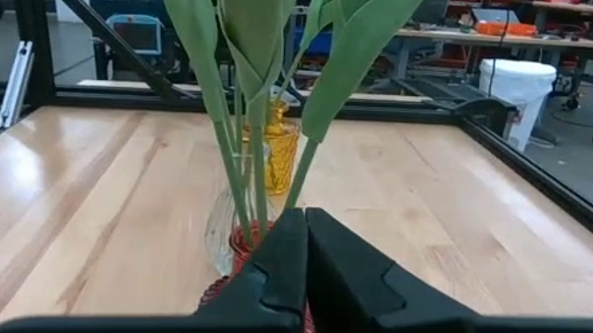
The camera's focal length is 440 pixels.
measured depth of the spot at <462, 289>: 0.370 m.
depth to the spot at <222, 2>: 0.116 m.
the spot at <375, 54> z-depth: 0.149 m.
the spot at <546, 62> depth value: 3.435 m.
